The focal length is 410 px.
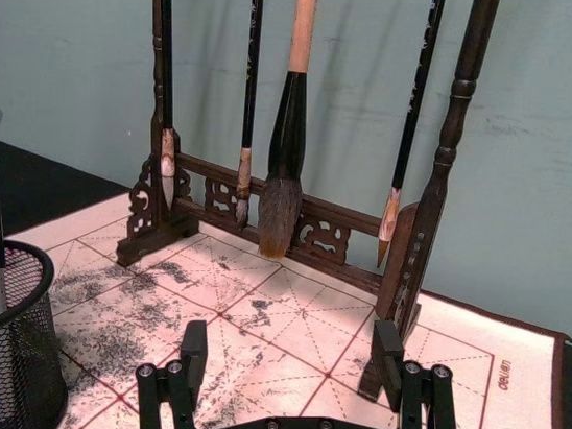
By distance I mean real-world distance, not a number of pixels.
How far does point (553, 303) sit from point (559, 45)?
0.211 metres

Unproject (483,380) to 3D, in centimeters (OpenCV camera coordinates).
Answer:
(14.5, 12.2, 30.9)

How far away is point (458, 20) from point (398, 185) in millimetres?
167

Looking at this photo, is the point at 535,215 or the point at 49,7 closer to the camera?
the point at 535,215

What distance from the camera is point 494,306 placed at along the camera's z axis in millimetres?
386

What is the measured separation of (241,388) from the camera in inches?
11.03

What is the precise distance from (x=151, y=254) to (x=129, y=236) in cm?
3.5

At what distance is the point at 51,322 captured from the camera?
0.231 m

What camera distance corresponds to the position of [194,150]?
0.505m

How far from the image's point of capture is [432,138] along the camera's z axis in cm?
36.8

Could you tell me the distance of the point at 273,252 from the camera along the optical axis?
32.4cm

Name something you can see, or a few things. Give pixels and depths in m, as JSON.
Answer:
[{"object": "pen holder", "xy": [13, 372], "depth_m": 0.198}]

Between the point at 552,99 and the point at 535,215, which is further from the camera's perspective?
the point at 535,215

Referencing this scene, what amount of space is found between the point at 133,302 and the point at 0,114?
1.817ft

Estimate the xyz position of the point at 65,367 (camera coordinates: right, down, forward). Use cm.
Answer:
(-15.2, 10.6, 27.8)

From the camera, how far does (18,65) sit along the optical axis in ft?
2.023

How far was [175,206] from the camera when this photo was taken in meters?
0.396

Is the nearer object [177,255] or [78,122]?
[177,255]
